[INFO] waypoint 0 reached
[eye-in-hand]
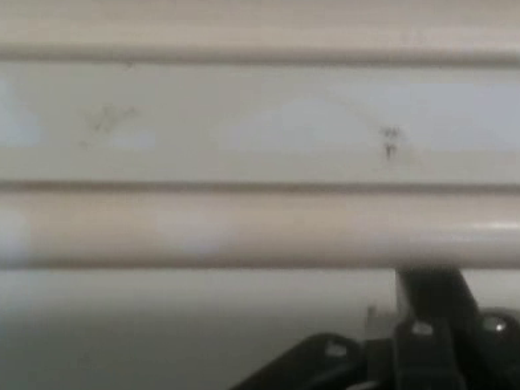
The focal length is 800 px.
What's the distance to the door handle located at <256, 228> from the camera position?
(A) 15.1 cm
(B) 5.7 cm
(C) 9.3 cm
A

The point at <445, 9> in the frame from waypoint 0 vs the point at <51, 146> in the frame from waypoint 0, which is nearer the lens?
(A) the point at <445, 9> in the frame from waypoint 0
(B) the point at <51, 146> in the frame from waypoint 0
A

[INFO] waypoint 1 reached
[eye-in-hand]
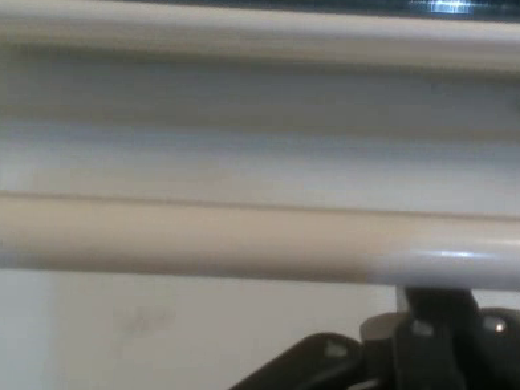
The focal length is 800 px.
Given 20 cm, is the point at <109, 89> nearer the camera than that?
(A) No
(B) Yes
A

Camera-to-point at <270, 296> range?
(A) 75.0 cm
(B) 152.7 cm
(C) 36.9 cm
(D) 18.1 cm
C

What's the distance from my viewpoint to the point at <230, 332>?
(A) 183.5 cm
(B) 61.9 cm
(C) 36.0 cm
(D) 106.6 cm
C

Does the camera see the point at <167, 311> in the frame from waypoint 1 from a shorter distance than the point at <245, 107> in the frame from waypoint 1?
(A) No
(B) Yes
B

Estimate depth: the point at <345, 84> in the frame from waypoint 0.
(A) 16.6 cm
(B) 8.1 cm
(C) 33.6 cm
C

